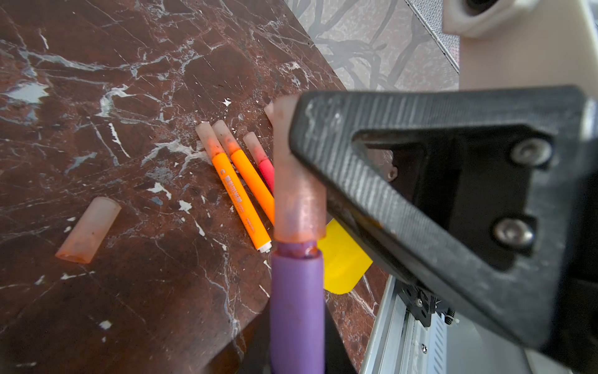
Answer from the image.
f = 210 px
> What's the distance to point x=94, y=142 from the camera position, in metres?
0.158
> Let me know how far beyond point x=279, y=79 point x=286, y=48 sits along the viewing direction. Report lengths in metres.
0.076
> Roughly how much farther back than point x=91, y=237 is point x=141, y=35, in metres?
0.103
